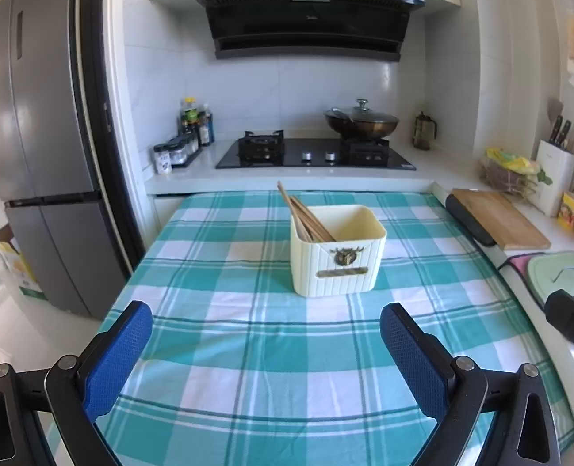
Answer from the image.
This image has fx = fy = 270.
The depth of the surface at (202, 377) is 13.9 inches.
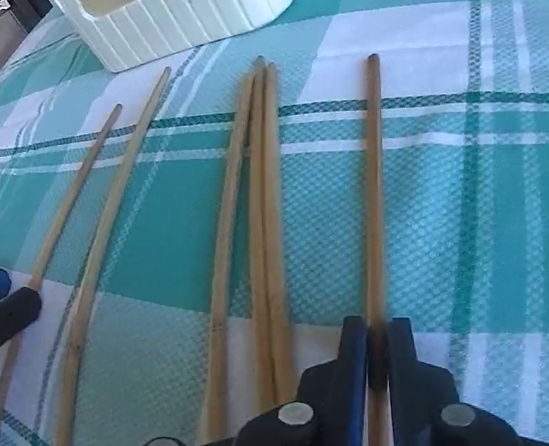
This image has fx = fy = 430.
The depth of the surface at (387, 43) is 7.6 inches.
